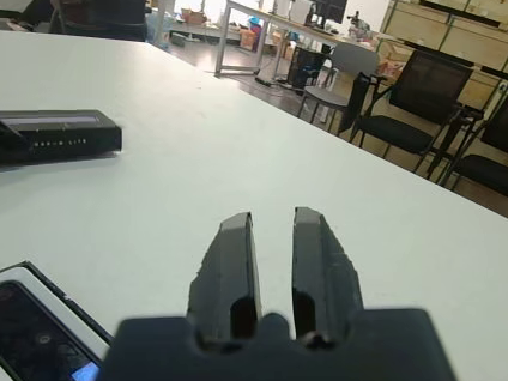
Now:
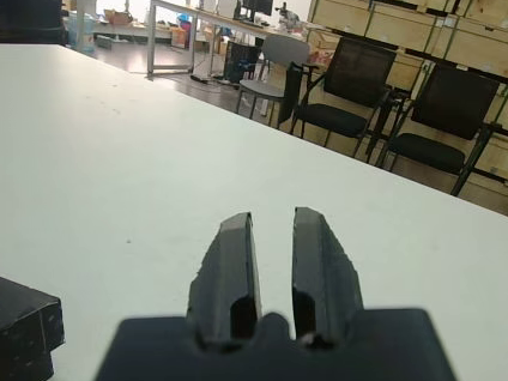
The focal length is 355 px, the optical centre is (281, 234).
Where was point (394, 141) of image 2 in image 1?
[459, 162]
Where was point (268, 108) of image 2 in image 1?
[329, 116]
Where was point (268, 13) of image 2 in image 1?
[339, 21]
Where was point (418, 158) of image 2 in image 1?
[484, 182]
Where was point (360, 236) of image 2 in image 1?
[457, 279]
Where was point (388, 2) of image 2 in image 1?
[469, 18]
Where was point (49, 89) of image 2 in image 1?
[143, 89]
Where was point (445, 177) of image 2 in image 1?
out of view
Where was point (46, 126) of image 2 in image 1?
[142, 127]
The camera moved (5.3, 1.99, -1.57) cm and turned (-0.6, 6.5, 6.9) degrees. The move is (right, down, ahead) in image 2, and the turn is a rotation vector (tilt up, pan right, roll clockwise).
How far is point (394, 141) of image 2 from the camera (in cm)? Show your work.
Same point in image 1: (459, 162)
Lens distortion: small
Without the rotation = (459, 162) rotated by (0.6, -6.5, -6.9) degrees = (402, 144)
Disparity in x = 402 - 394 = 8 px, too small to triangulate
Estimated depth ≈ 248.1 cm
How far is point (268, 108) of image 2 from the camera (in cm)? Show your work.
Same point in image 1: (329, 116)
Lens distortion: small
Without the rotation = (329, 116) rotated by (0.6, -6.5, -6.9) degrees = (274, 110)
Disparity in x = 274 - 268 = 6 px, too small to triangulate
Estimated depth ≈ 311.4 cm
